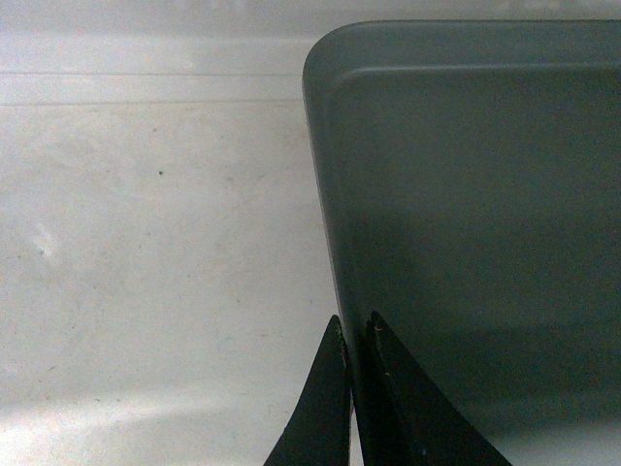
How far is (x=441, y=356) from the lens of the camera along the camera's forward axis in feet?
0.342

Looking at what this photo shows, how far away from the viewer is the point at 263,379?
0.577ft

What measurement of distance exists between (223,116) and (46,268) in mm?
152

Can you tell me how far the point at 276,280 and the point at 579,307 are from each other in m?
0.136

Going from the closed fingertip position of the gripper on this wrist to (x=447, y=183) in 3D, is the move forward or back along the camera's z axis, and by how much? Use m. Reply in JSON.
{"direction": "forward", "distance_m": 0.032}

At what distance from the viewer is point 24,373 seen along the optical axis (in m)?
0.170

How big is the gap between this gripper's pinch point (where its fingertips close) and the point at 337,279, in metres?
0.014

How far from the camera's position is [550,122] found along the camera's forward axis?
0.510 ft

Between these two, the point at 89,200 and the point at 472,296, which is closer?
the point at 472,296

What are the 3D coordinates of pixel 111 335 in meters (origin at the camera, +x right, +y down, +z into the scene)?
(-0.096, 0.045, 0.183)

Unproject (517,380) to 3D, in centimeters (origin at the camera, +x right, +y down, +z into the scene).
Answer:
(5.3, 3.7, 10.2)

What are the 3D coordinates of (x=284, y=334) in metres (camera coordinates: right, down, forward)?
(-0.015, 0.046, 0.189)

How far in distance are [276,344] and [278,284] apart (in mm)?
32

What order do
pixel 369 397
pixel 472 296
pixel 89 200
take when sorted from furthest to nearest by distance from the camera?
pixel 89 200 > pixel 472 296 > pixel 369 397

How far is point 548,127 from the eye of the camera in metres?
0.154

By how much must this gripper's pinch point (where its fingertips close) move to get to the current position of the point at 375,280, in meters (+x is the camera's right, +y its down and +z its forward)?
(0.008, -0.011, 0.010)

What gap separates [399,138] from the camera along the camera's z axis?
0.469ft

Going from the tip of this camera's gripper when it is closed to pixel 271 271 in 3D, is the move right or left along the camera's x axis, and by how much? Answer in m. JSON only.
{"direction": "left", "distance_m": 0.033}

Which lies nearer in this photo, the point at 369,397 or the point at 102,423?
the point at 369,397

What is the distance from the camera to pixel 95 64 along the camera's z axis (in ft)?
0.853

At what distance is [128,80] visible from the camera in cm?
27.1

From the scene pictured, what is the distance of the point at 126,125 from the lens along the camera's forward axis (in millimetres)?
272

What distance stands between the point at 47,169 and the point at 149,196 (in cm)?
7.0

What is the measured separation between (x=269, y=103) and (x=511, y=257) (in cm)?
22.9

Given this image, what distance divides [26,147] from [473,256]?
27.9 centimetres

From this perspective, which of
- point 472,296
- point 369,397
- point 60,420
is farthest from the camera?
point 60,420

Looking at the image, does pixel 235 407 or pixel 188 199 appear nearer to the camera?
pixel 235 407
